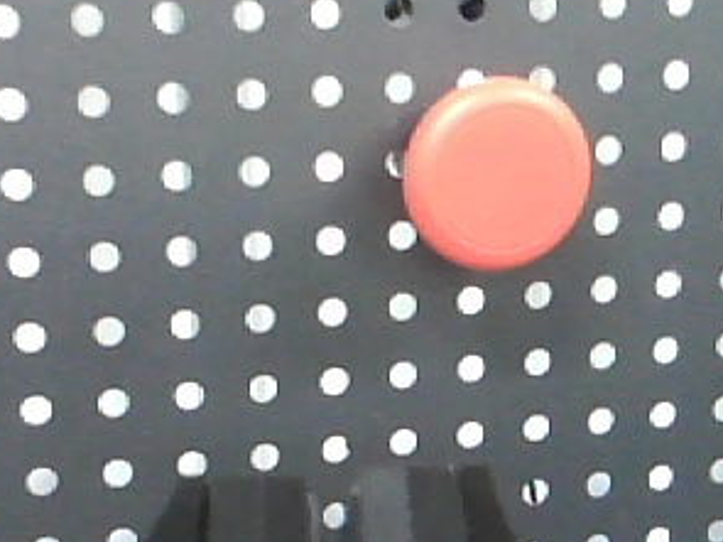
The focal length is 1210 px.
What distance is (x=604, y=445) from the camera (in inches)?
11.32

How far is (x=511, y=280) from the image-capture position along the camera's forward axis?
0.271 meters

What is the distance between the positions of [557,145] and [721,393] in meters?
0.086

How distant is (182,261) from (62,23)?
0.177 feet

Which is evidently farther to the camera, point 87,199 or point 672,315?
point 672,315

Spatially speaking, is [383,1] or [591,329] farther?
[591,329]

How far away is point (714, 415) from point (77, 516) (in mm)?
151

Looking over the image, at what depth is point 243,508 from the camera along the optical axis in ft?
0.349

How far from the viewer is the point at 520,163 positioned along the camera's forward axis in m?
0.245

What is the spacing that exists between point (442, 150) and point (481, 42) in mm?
31

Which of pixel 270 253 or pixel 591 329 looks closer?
pixel 270 253

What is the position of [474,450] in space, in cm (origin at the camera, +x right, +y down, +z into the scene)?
(2.6, 4.1, 27.9)

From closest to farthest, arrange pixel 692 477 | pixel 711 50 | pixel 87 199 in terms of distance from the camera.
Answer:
pixel 87 199 → pixel 711 50 → pixel 692 477

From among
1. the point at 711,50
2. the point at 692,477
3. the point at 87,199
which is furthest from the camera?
the point at 692,477

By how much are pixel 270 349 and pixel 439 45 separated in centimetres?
7.4

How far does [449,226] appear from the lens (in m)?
0.245

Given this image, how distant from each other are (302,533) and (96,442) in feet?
0.532

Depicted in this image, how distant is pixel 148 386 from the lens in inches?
10.10

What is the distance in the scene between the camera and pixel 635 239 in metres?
0.276

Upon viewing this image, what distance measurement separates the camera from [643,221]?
27.6cm

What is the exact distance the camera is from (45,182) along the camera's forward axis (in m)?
0.241

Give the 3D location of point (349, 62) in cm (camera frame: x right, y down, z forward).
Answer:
(-0.3, -4.3, 25.0)

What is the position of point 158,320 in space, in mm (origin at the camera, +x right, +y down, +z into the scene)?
(-43, 10, 254)
